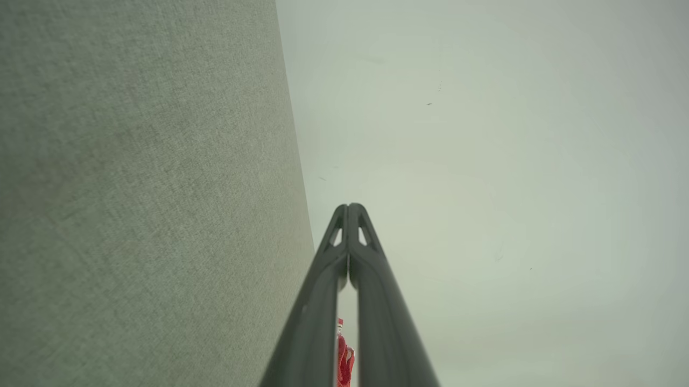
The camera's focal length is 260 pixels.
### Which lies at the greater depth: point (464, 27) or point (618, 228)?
Point (618, 228)

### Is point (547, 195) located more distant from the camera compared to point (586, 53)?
Yes

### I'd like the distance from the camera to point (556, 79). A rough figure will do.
Roughly 39 cm

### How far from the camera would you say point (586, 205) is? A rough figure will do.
Roughly 46 cm

